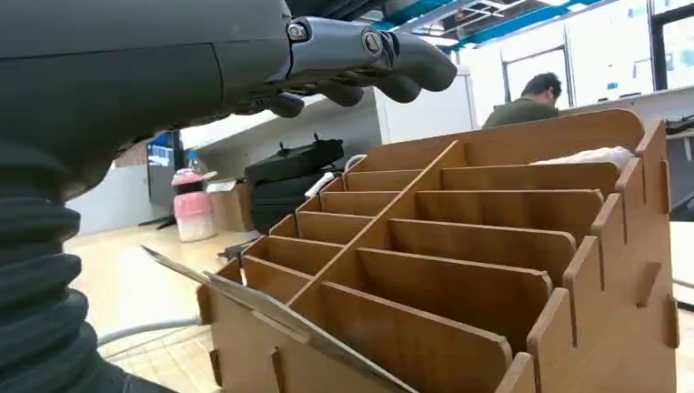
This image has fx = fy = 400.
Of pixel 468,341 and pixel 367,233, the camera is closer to pixel 468,341.
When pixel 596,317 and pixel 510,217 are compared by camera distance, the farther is pixel 510,217.
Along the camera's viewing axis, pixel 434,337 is 12.5 centimeters out.
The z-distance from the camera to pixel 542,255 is 14.0 centimeters.
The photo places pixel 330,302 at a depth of 16.7 centimeters.
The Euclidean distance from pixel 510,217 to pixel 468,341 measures 7.5 centimeters.
